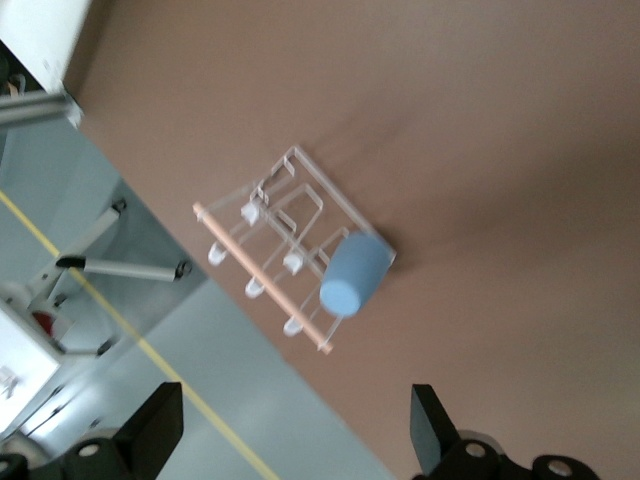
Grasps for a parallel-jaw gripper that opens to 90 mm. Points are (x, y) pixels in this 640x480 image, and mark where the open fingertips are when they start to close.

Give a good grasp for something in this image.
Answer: [[321, 264], [377, 301]]

